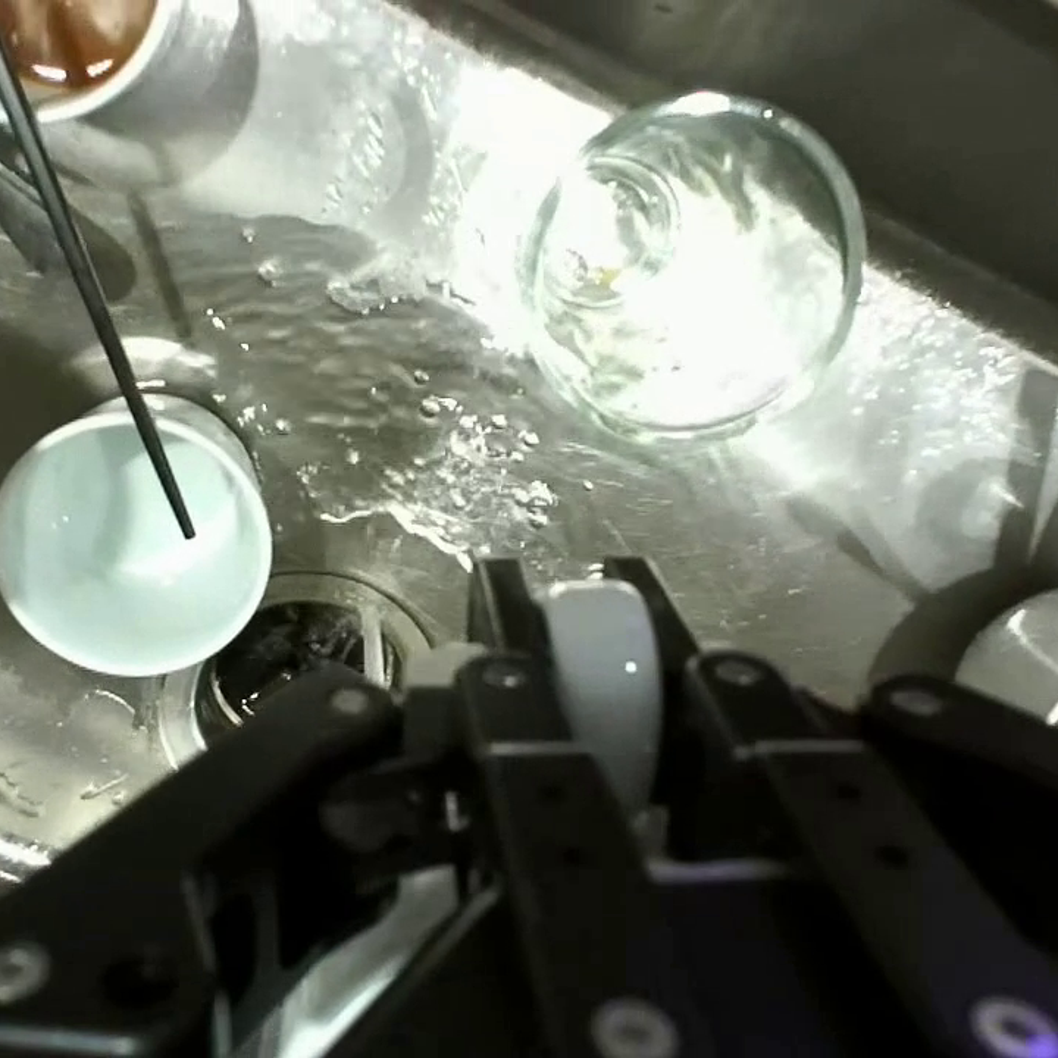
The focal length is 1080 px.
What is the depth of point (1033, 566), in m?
0.432
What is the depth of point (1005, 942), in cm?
7.7
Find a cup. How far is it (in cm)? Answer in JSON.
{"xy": [135, 597], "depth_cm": 39.0}
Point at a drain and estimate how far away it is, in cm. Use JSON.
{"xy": [325, 622], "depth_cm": 43.2}
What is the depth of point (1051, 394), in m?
0.406
